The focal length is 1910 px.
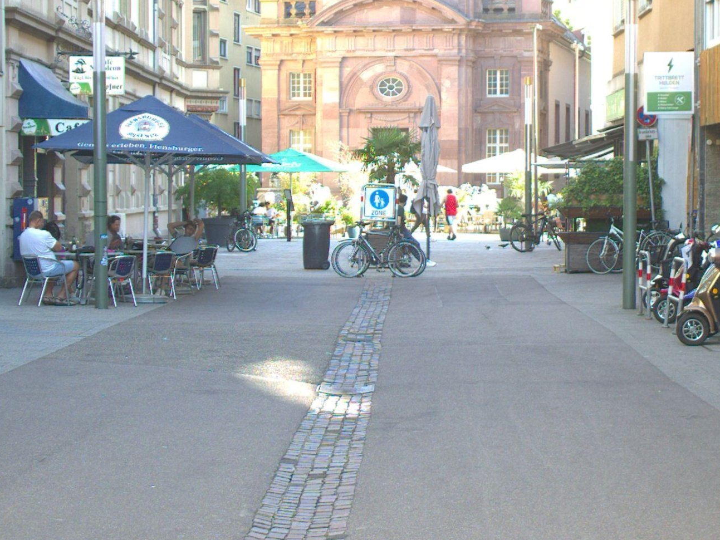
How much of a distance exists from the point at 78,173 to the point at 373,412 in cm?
2132

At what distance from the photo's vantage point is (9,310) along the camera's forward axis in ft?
83.7

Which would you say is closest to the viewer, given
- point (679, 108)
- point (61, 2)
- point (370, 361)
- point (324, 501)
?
point (324, 501)

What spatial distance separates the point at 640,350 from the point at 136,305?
9670mm

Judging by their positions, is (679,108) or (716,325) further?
(679,108)

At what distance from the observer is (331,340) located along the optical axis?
69.3 feet

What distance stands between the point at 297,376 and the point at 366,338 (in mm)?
4183

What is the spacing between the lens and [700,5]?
3367 centimetres

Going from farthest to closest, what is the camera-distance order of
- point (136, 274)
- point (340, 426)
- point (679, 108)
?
point (679, 108) → point (136, 274) → point (340, 426)

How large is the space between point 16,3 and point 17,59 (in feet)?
2.81

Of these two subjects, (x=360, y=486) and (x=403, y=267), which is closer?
(x=360, y=486)

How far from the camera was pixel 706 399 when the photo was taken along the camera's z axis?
50.4ft

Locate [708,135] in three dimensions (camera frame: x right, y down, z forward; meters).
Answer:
(6.70, -2.57, 36.64)

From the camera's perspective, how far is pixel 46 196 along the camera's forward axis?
3316 centimetres

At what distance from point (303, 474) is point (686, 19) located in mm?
25675

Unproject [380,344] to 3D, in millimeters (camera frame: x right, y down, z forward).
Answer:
(225, 813, 21083)

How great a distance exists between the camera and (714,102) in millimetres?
31117

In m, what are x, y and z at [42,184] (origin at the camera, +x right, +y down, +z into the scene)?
(-5.62, -1.50, 33.77)

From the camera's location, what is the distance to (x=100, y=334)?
21.7 meters

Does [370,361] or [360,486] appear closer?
[360,486]

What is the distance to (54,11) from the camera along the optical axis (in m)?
33.0

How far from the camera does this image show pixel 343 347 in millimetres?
20654

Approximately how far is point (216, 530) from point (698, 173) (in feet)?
94.2
